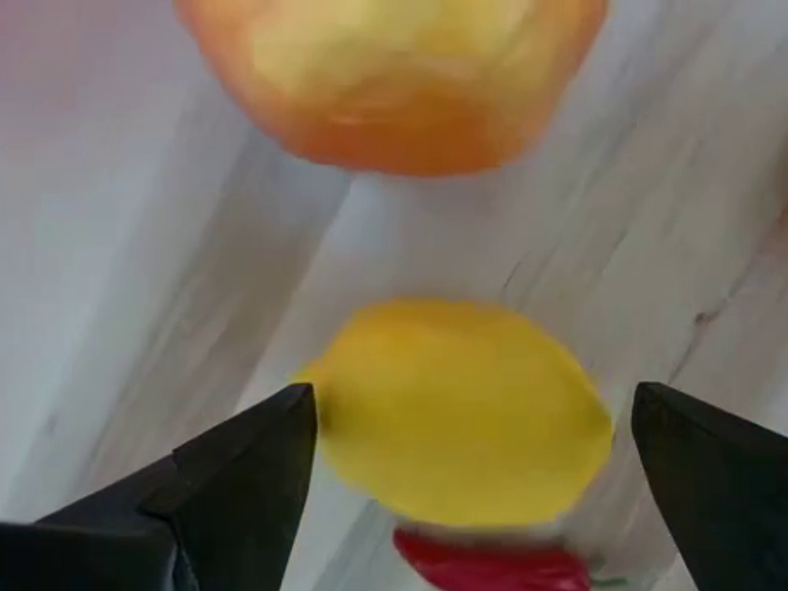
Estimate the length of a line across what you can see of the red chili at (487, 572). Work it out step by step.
Actual size ≈ 5.1 cm
Endpoints: (409, 563), (591, 584)
Size in pixels = √((591 - 409)² + (584 - 563)²) = 183 px
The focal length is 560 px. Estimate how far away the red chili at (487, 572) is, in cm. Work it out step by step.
Distance from the camera = focal length × actual size / size in pixels = 560 × 5.1 / 183 = 15.6 cm
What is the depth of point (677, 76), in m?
0.134
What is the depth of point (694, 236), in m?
0.142
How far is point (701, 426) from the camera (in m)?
0.084
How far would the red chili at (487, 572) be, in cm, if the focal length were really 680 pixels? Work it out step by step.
Distance from the camera = focal length × actual size / size in pixels = 680 × 5.1 / 183 = 19.0 cm
